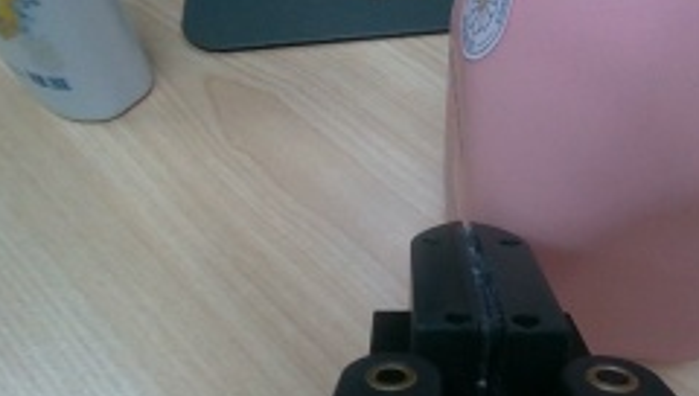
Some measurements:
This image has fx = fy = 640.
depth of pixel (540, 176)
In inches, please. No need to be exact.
About 4 inches
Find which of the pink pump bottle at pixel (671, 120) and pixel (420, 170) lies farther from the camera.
Pixel (420, 170)
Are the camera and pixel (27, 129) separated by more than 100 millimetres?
Yes
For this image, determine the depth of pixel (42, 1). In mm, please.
About 179 millimetres
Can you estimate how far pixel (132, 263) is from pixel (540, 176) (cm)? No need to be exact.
About 12 centimetres
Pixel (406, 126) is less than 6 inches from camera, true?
No
